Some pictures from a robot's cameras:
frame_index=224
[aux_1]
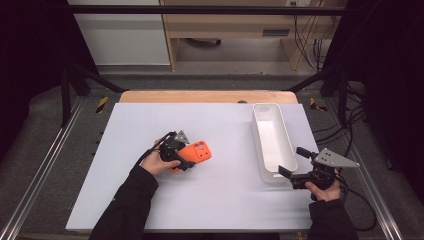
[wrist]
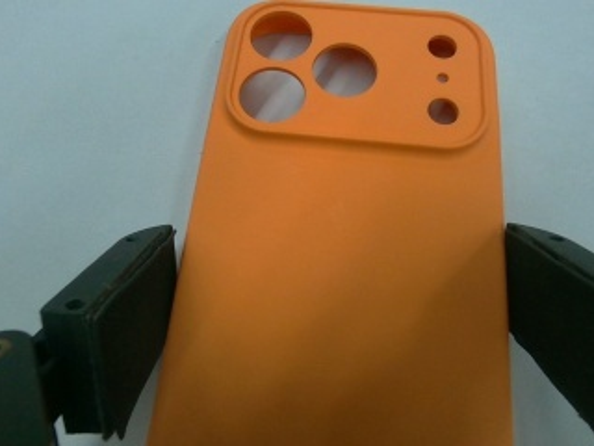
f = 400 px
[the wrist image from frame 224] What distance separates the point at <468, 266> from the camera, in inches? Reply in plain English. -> The point at <468, 266> sits 3.3 in from the camera.
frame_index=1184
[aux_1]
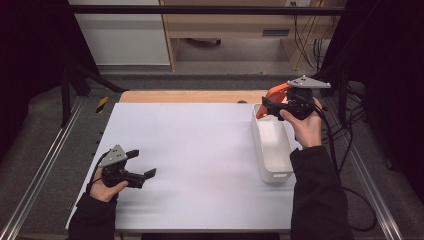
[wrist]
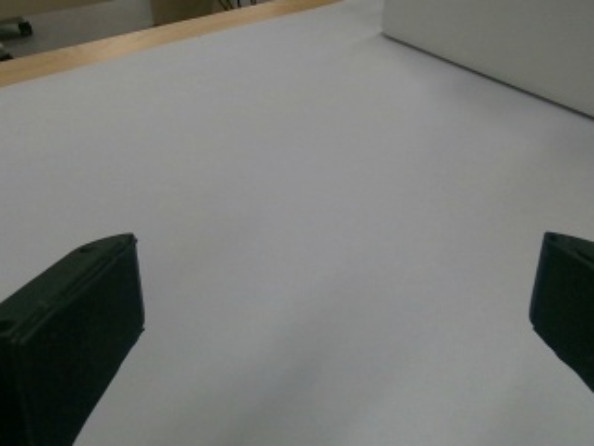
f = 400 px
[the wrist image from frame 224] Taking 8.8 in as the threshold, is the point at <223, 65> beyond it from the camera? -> No.
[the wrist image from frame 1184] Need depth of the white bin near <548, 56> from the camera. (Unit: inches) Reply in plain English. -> Relative to the camera, the white bin near <548, 56> sits at a depth of 13.7 in.
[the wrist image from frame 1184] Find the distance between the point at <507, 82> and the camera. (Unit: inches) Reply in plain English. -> Measured from the camera, the point at <507, 82> is 15.0 in away.
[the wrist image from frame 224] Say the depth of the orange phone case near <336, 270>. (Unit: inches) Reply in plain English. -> From where the picture was taken, the orange phone case near <336, 270> is about 3.3 in away.
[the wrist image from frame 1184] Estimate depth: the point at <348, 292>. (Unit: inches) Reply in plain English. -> The point at <348, 292> appears at a camera distance of 7.9 in.
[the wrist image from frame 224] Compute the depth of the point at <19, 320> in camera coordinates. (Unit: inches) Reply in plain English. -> The camera's distance to the point at <19, 320> comes out to 4.0 in.
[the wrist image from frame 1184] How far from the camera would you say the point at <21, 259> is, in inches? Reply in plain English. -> The point at <21, 259> lies at roughly 7.8 in from the camera.
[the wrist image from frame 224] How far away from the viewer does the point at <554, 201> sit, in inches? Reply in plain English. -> The distance from the camera to the point at <554, 201> is 4.3 in.
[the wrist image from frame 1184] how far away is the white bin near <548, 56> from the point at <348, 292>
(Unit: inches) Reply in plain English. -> A string stretched from the point at <348, 292> to the white bin near <548, 56> would measure 11.8 in.
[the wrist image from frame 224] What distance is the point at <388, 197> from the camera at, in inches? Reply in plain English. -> The point at <388, 197> sits 3.5 in from the camera.
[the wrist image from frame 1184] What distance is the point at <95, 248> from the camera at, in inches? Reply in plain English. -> The distance between the lens and the point at <95, 248> is 3.3 in.
